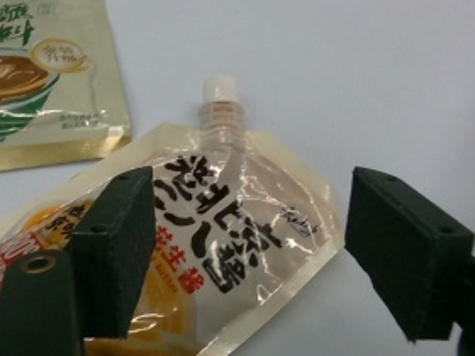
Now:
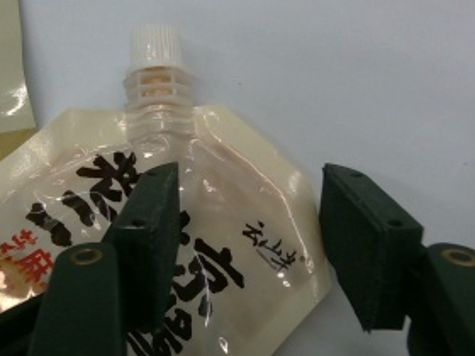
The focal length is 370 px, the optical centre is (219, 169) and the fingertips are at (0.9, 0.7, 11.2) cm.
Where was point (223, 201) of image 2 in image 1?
[265, 193]
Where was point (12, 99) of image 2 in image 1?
[114, 115]
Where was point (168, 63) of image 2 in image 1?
[232, 100]
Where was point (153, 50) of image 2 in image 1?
[220, 91]
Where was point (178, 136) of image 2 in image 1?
[236, 148]
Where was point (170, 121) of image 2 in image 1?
[231, 137]
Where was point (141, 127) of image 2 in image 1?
[211, 140]
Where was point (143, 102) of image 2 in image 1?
[214, 123]
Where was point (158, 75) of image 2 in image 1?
[225, 107]
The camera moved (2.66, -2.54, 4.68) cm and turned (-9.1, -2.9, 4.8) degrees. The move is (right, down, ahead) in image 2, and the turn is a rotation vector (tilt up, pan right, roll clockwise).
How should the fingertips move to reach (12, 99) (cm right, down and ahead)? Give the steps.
Same point in image 1: (114, 115)
Lens distortion: small
Without the rotation = (114, 115) rotated by (9.1, 2.9, -4.8) degrees = (124, 63)
Shift in x = 124 - 12 = 112 px
Pixels from centre = 124 - 219 = -95 px
Depth = (focal length · move right - pixels from centre · move ahead) / shift = (370 · 2.66 - (-95) · 4.68) / 112 = (984.2 - (-444.6)) / 112 = 1428.8 / 112 = 12.8 cm
Right of the camera = (x - centre x) · depth / focal length = (12 - 219) · 12.8 / 370 = -7.2 cm
Down from the camera = (y - centre y) · depth / focal length = (99 - 169) · 12.8 / 370 = -2.4 cm
From the fingertips = (right, down, depth) - fingertips = (-7.2, -2.4, 12.8) - (0.9, 0.7, 11.2) = (-8.1, -3.1, 1.6) cm
Would the fingertips close on that exact spot? no
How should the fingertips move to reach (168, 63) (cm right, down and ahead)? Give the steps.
Same point in image 1: (232, 100)
Lens distortion: small
Without the rotation = (232, 100) rotated by (9.1, 2.9, -4.8) degrees = (243, 35)
Shift in x = 243 - 168 = 75 px
Pixels from centre = 243 - 219 = 24 px
Depth = (focal length · move right - pixels from centre · move ahead) / shift = (370 · 2.66 - 24 · 4.68) / 75 = (984.2 - 112.32) / 75 = 871.88 / 75 = 11.6 cm
Right of the camera = (x - centre x) · depth / focal length = (168 - 219) · 11.6 / 370 = -1.6 cm
Down from the camera = (y - centre y) · depth / focal length = (63 - 169) · 11.6 / 370 = -3.3 cm
From the fingertips = (right, down, depth) - fingertips = (-1.6, -3.3, 11.6) - (0.9, 0.7, 11.2) = (-2.5, -4.0, 0.4) cm
Would the fingertips close on that exact spot? no
